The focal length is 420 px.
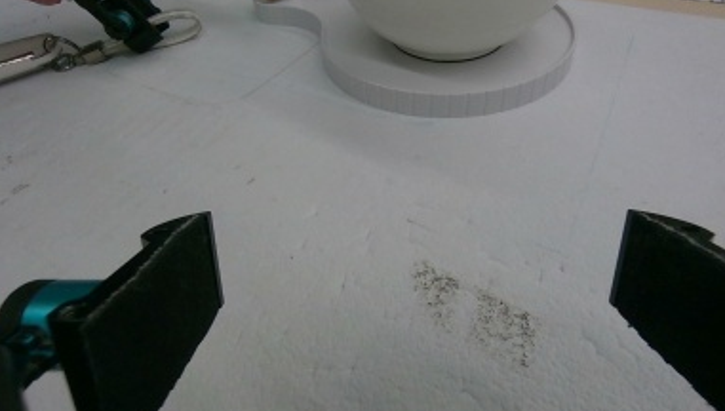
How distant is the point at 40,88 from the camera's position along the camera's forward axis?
29.6 cm

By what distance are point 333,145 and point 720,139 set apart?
0.197m

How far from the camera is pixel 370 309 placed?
0.517 feet

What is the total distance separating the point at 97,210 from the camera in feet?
0.679

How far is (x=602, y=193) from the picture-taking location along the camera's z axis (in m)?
0.187

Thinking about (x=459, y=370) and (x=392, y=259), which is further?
(x=392, y=259)

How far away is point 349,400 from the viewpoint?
13.6cm

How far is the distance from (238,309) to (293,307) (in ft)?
0.072

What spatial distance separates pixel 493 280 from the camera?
16.1cm

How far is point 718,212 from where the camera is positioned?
174mm

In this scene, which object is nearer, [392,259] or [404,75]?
[392,259]

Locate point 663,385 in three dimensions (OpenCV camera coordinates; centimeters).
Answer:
(9.7, 5.8, 13.0)

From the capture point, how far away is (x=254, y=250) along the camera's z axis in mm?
182

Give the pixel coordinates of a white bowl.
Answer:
(453, 12)

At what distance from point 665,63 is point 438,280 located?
217 mm

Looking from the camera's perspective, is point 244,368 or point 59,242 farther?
point 59,242

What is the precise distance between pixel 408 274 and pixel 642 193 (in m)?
0.116

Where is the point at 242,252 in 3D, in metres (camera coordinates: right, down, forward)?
(-0.052, 0.020, 0.182)
